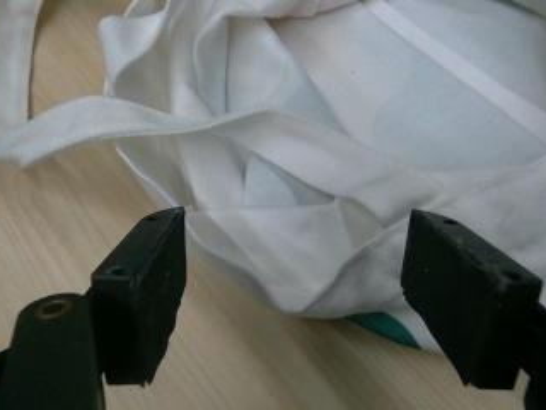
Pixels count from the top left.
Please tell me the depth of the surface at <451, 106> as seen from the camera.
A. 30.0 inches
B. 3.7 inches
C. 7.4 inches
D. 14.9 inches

C

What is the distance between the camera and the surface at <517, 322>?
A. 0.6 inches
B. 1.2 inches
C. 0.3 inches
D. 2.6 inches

D

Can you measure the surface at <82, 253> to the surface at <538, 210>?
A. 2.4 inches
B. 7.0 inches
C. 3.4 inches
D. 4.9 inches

B

